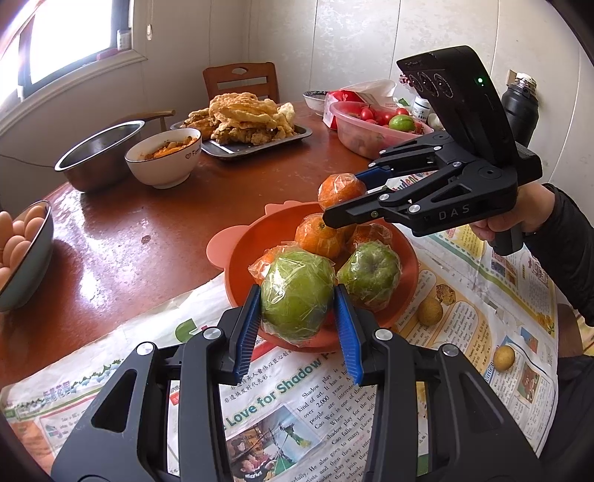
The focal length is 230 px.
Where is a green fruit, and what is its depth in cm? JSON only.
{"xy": [297, 285], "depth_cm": 10.2}
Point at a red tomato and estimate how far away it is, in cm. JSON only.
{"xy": [366, 112], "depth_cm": 40.5}
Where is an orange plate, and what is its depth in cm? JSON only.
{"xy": [234, 248], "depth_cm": 16.9}
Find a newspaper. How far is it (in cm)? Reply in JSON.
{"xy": [297, 421], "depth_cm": 10.5}
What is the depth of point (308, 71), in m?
0.908
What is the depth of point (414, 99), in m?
0.671
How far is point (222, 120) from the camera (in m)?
0.361
